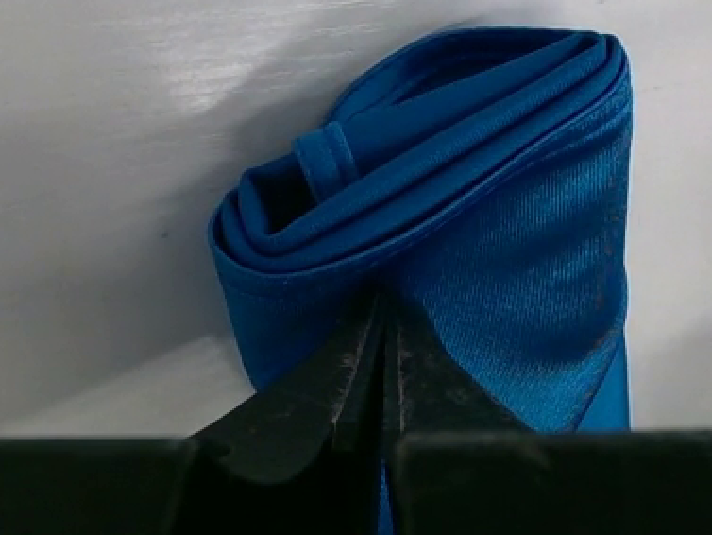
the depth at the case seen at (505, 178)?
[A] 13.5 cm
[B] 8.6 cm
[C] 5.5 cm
[A] 13.5 cm
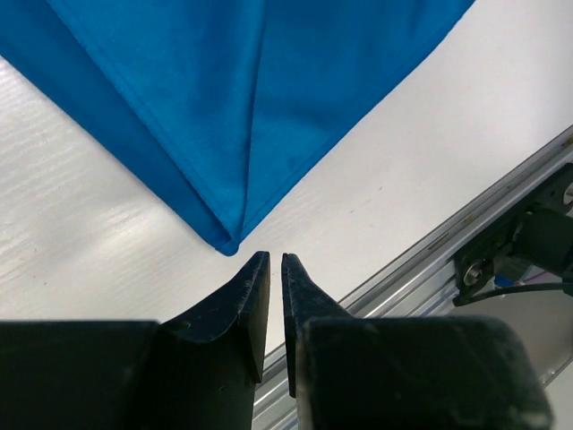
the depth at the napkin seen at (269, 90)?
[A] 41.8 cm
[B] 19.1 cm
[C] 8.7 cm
[B] 19.1 cm
